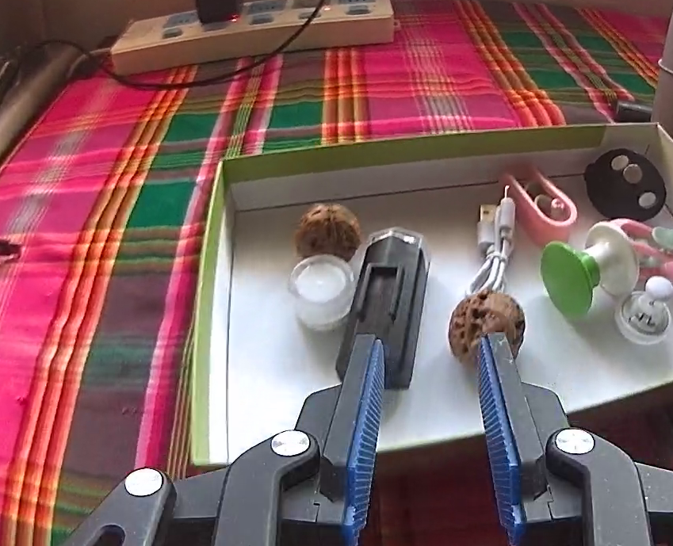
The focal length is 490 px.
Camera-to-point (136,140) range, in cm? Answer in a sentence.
I'd estimate 31.4 cm.
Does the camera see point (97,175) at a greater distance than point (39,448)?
Yes
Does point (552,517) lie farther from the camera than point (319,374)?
No
